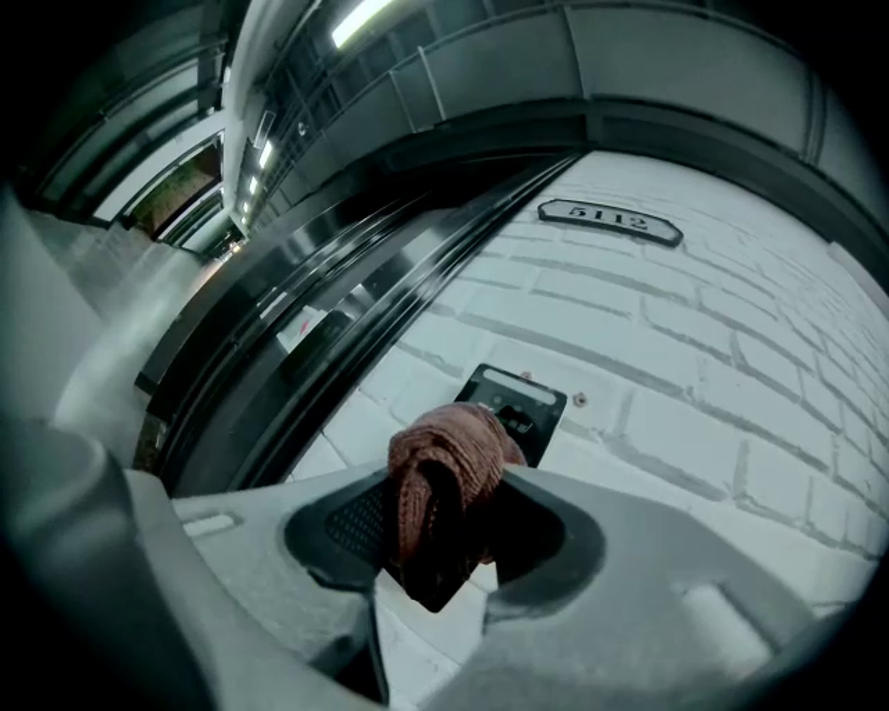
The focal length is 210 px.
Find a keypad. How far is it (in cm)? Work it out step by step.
Position in the image: (525, 402)
Endpoints: (462, 391), (553, 432)
Size in the image = √((553 − 462)² + (432 − 391)²) = 100 px
Actual size ≈ 6.9 cm
Depth = focal length × actual size ÷ size in the image = 210 × 6.9 ÷ 100 = 14.5 cm
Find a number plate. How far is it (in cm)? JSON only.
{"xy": [609, 220], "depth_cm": 27.3}
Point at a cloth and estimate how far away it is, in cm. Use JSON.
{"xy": [446, 472], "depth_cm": 6.7}
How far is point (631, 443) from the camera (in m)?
0.116
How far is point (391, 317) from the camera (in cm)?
23.8
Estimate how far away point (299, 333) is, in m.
0.728
